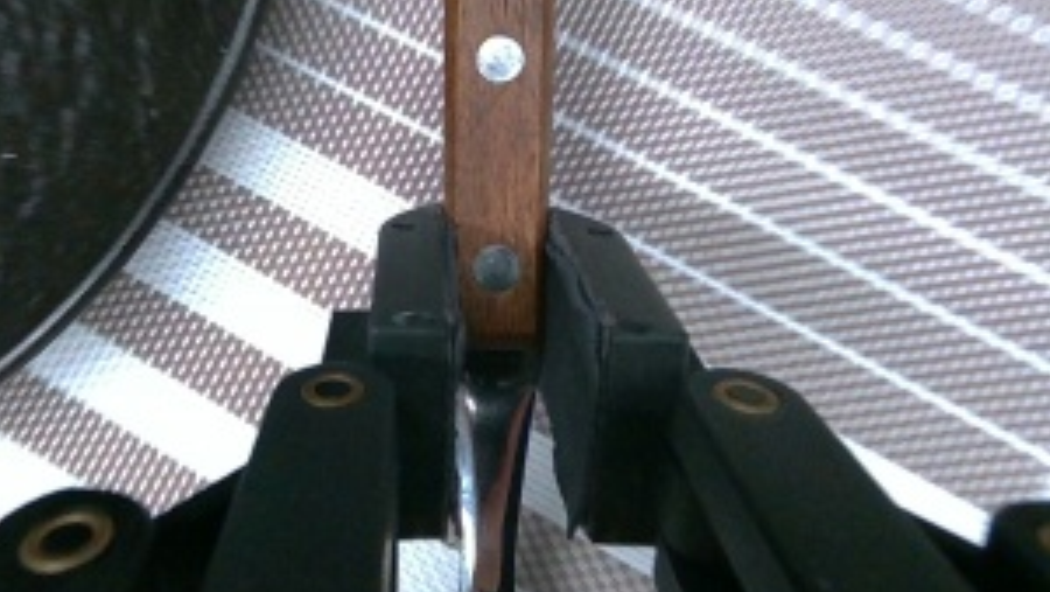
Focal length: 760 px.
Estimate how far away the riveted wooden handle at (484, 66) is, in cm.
8.7
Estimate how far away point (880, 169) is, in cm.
12.8
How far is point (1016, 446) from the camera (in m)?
0.121
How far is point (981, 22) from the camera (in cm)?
13.0
